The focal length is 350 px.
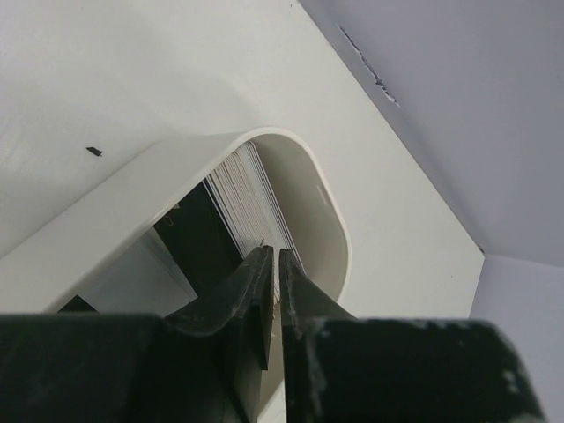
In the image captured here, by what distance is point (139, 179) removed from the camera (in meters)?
0.140

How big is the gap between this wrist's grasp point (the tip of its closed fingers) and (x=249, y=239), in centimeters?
1.5

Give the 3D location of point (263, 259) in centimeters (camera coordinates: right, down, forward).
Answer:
(-0.8, 1.6, 12.4)

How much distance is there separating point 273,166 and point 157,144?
6.5 cm

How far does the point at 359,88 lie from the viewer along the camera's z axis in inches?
11.84

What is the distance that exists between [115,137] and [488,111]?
30.3 cm

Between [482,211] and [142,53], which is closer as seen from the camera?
[142,53]

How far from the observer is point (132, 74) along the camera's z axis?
17.0cm

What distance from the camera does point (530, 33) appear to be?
22.5 centimetres

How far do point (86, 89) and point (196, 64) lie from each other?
61 millimetres

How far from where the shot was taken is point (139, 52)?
17.1 centimetres

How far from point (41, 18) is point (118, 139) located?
0.183 feet

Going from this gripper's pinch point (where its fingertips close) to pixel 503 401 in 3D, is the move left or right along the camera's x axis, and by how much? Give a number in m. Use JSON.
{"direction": "right", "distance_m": 0.023}

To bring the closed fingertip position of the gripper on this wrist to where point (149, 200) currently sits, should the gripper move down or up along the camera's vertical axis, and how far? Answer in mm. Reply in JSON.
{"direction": "up", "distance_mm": 21}

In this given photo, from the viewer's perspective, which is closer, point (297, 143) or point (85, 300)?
point (297, 143)

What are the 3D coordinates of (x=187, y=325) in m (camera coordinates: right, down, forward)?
(-0.020, 0.022, 0.068)

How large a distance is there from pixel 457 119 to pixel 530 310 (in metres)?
0.442

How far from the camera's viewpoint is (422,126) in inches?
14.31

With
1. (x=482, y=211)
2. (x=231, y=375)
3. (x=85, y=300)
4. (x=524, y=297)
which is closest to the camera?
(x=231, y=375)

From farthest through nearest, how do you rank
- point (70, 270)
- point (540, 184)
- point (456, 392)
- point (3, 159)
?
1. point (540, 184)
2. point (3, 159)
3. point (70, 270)
4. point (456, 392)

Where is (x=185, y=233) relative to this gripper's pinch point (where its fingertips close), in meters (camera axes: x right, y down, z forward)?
(-0.044, -0.007, 0.019)

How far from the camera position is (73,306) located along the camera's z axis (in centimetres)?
15.9

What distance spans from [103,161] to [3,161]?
38 millimetres

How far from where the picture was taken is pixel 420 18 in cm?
24.4

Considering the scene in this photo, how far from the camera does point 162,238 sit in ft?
0.607

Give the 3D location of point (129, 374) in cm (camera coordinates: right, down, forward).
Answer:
(-1.4, 1.4, 3.1)
